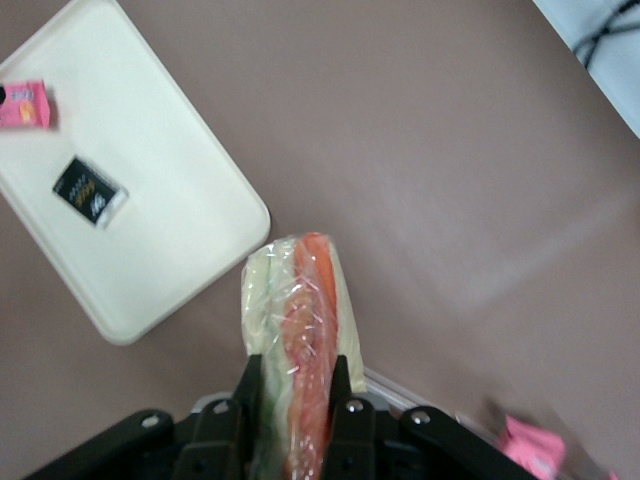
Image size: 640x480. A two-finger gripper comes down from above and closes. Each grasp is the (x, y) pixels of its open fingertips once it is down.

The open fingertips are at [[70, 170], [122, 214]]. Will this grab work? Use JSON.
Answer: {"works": true}

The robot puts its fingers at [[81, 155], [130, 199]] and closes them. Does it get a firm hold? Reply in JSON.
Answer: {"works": true}

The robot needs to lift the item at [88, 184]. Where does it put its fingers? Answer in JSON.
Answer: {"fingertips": [[71, 215], [109, 159]]}

